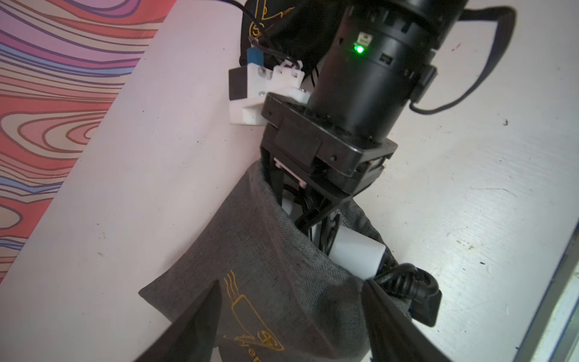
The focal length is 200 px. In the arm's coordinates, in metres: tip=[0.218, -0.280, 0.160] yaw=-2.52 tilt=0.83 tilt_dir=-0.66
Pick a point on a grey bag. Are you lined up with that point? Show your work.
Grey bag: pixel (292, 313)
Going straight down, the gripper lands at: (303, 283)
Offset right in the picture ≈ -0.016 m
Offset up in the picture ≈ -0.023 m
Picture right, in the arm's axes = (cos(yaw), sin(yaw)) = (cos(-2.52), sin(-2.52)) = (-0.813, -0.582)
Picture up, in the arm's axes = (-sin(yaw), cos(yaw)) = (0.582, -0.813)
Move = offset right × picture right + offset up × picture up = -0.016 × (-0.813, -0.582) + (-0.023) × (0.582, -0.813) = (0.000, 0.028) m
Goal = tip + move = (0.218, -0.280) + (0.000, 0.028) = (0.218, -0.252) m
Distance to move = √(0.000² + 0.028²) = 0.028 m
Lined up (within 0.02 m)? 0.028 ≥ 0.02, so no
